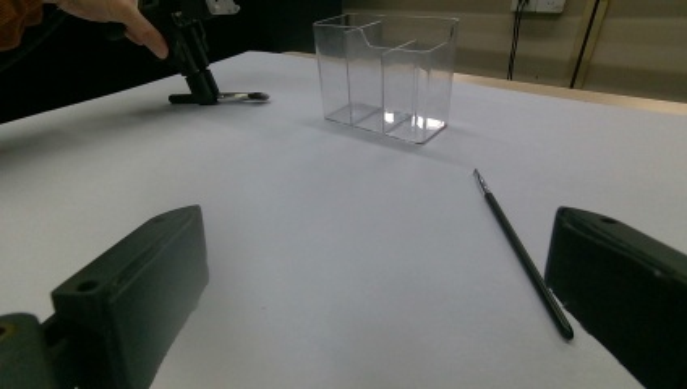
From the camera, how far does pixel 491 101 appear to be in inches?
15.90

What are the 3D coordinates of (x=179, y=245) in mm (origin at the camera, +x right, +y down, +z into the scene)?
(-35, 11, 74)

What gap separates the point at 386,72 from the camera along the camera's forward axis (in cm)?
31.2

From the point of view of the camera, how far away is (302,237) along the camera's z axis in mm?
241

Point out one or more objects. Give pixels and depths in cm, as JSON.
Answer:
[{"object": "thin brush", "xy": [519, 248], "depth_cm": 20.9}]

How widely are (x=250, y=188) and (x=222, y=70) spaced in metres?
0.398

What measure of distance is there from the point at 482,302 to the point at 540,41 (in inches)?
58.11

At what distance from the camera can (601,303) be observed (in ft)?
0.233

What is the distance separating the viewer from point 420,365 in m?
0.161

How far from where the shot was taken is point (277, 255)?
0.228 metres

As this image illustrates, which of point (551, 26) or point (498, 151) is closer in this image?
point (498, 151)

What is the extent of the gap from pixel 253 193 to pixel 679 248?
283 mm

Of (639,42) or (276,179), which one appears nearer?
(276,179)

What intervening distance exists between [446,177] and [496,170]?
4.2 cm

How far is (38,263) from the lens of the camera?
241 millimetres

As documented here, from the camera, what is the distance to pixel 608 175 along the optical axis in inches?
10.46

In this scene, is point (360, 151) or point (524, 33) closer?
point (360, 151)

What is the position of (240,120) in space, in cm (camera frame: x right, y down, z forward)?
(-12.1, -8.7, 41.8)
